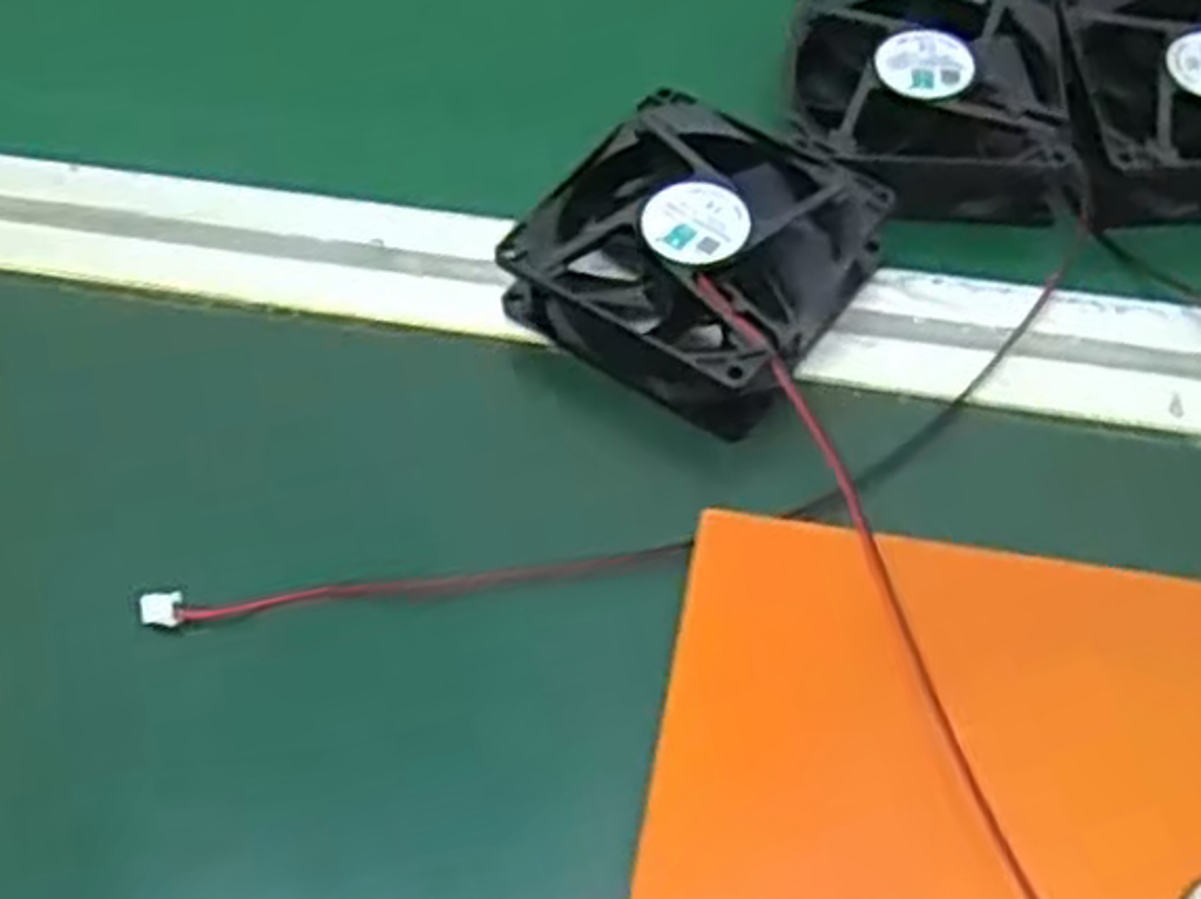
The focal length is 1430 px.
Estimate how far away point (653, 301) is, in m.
0.378
